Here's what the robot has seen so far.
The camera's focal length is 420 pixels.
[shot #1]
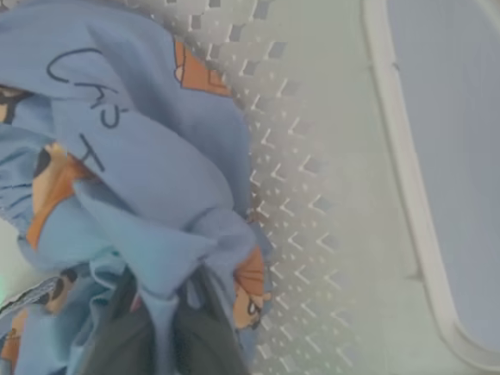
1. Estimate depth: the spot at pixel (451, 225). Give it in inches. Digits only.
10.2
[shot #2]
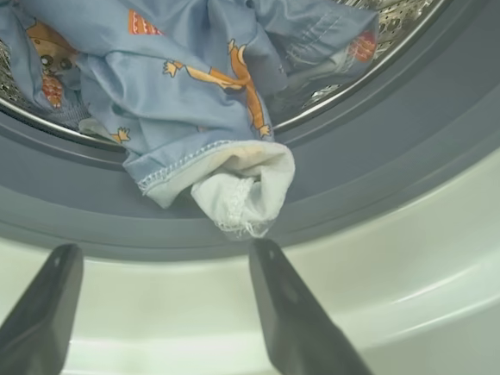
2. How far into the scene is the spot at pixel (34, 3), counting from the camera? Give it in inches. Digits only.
8.1
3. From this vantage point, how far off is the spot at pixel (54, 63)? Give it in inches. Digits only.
9.6
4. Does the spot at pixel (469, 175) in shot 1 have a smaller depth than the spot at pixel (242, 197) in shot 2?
Nope.
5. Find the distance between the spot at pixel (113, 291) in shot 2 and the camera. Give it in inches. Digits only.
7.7
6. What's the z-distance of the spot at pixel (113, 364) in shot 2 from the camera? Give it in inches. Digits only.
8.3
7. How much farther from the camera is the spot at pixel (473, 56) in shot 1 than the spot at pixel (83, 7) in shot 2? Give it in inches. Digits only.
2.5
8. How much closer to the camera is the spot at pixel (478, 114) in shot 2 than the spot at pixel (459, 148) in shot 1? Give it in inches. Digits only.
2.9
